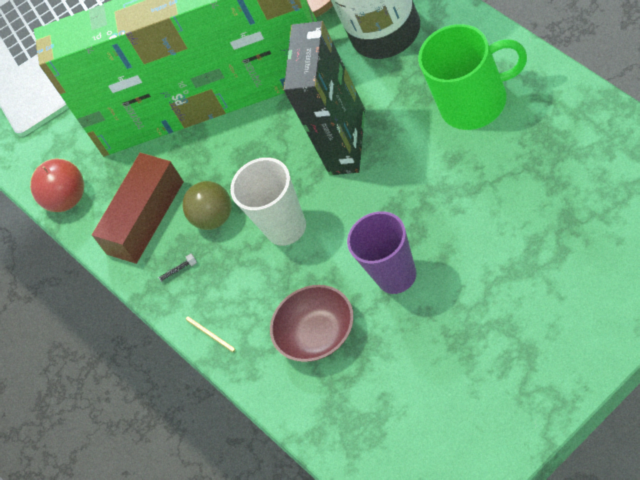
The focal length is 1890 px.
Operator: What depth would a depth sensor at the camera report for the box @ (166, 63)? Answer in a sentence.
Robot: The box @ (166, 63) sits about 2.19 m away.
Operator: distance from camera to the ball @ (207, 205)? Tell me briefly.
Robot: Estimated at 2.15 m.
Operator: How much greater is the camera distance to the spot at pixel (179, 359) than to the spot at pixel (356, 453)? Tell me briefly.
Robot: by 0.99 m
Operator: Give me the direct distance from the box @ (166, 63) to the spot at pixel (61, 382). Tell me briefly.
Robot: Around 0.97 m, point to point.
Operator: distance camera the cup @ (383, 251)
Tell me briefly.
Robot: Depth: 2.08 m.
